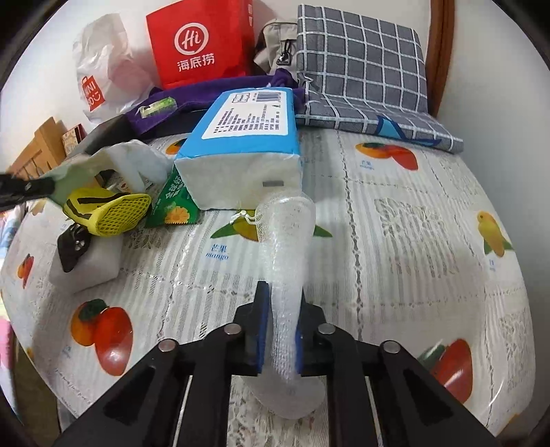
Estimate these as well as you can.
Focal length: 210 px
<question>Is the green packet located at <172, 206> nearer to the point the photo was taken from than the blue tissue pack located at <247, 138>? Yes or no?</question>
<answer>No.</answer>
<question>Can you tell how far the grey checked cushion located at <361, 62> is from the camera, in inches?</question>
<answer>10.7 in.</answer>
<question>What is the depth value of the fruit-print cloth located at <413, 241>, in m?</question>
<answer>0.147 m.</answer>
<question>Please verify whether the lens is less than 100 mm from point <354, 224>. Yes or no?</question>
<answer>No.</answer>
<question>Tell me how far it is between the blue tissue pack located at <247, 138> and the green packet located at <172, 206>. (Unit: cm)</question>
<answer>8.8 cm.</answer>
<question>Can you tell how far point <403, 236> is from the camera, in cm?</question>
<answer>15.1 cm.</answer>
